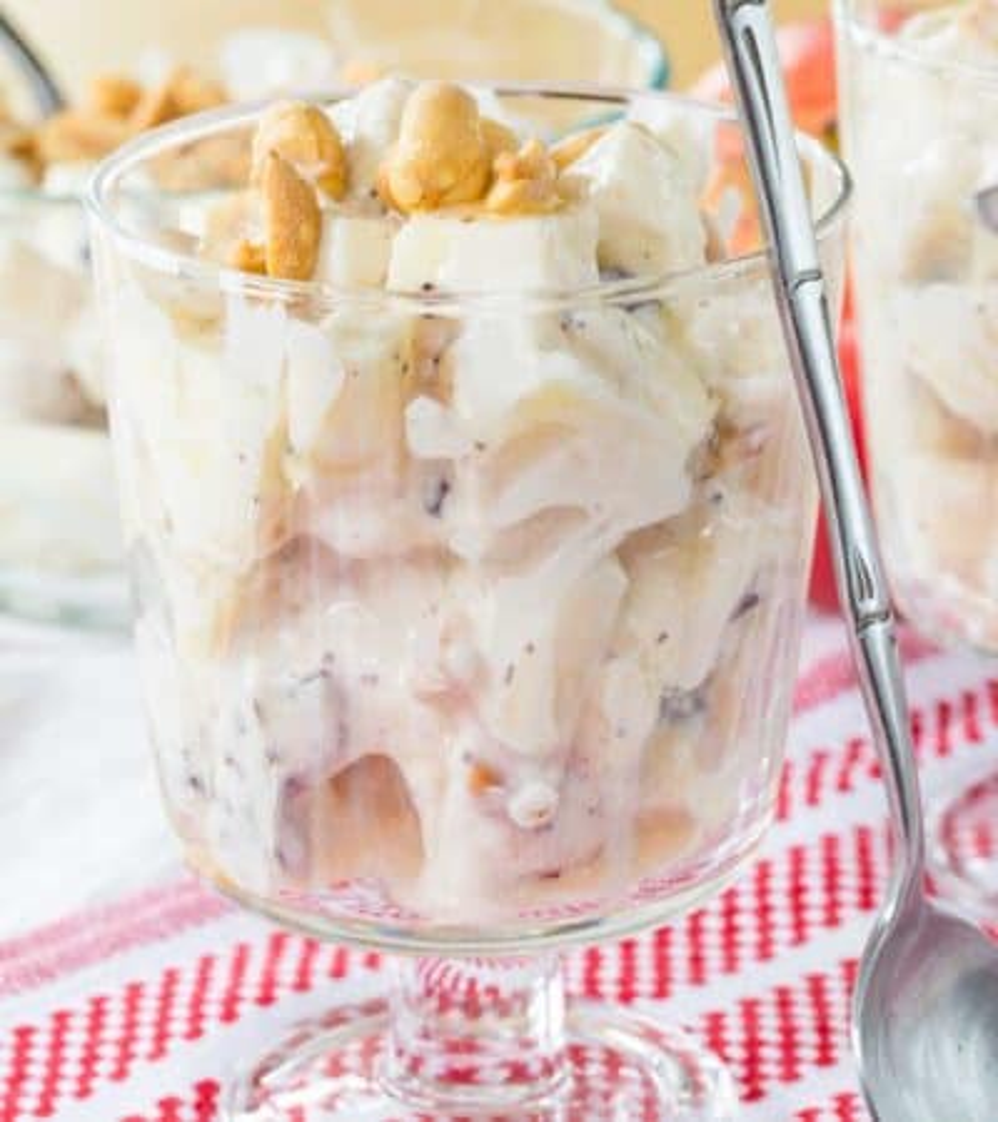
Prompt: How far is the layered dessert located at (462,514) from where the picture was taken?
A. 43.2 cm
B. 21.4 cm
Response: A

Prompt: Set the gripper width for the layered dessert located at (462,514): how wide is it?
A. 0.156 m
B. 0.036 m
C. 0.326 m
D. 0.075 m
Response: D

